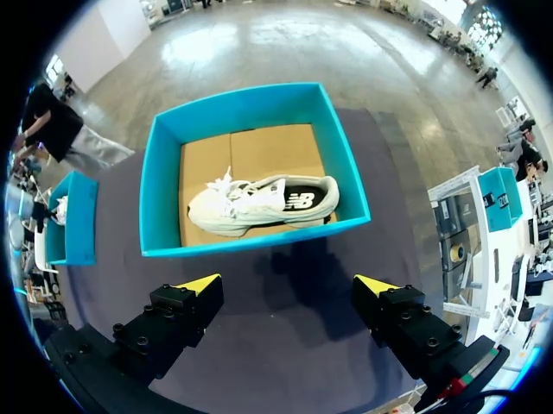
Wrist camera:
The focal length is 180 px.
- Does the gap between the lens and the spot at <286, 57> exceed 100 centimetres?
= Yes.
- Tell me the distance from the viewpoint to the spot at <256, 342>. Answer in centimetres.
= 32.5
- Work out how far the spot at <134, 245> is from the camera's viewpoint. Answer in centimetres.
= 35.1
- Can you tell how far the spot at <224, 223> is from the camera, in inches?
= 12.2
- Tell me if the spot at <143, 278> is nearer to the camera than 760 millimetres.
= Yes.
